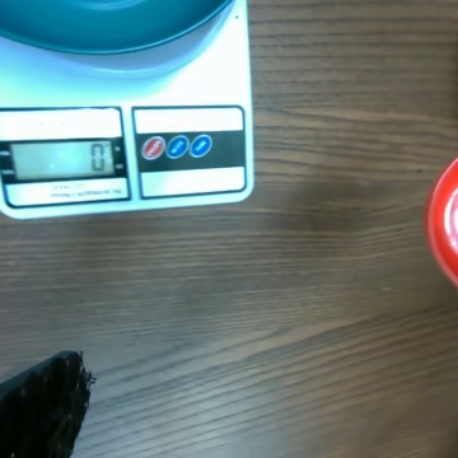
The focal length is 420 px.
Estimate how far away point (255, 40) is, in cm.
27.8
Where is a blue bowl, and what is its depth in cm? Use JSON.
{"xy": [66, 26], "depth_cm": 20.3}
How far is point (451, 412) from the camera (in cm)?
38.4
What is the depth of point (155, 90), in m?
0.243
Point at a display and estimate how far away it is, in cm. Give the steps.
Location: (46, 159)
Endpoints: (61, 143), (62, 177)
Size in pixels = √((62 − 61)² + (177 − 143)²) = 34 px
Actual size ≈ 2.0 cm
Distance = focal length × actual size / size in pixels = 420 × 2.0 / 34 = 24.7 cm
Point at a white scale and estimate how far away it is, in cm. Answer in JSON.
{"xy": [117, 132], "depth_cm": 24.2}
